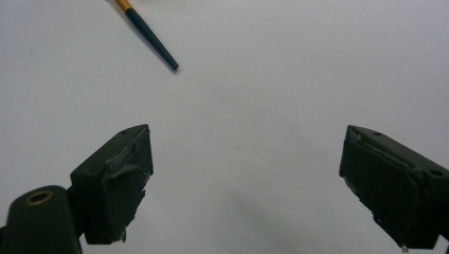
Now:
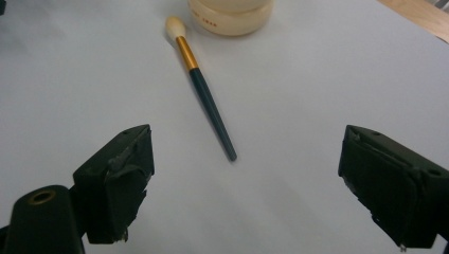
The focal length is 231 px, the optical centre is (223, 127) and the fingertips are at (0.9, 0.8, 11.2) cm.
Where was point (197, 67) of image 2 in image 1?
[131, 7]
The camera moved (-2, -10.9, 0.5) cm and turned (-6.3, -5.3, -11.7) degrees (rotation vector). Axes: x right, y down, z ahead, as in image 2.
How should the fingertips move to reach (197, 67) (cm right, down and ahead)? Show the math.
In image 1: (131, 7)
Lens distortion: small
With the camera's turn undone = (131, 7) rotated by (6.3, 5.3, 11.7) degrees = (179, -38)
Disparity in y = -38 - 67 = -105 px
Pixels from centre = -38 - 127 = -165 px
Depth = (focal length * move down - pixels from centre * move ahead) / disparity = (231 * (-10.9) - (-165) * 0.5) / (-105) = (-2517.9 - (-82.5)) / (-105) = -2435.4 / (-105) = 23.2 cm
Right of the camera = (x - centre x) * depth / focal length = (197 - 223) * 23.2 / 231 = -2.6 cm
Down from the camera = (y - centre y) * depth / focal length = (67 - 127) * 23.2 / 231 = -6.0 cm
From the fingertips = (right, down, depth) - fingertips = (-2.6, -6.0, 23.2) - (0.9, 0.8, 11.2) = (-3.5, -6.8, 12.0) cm
Between the fingers? no
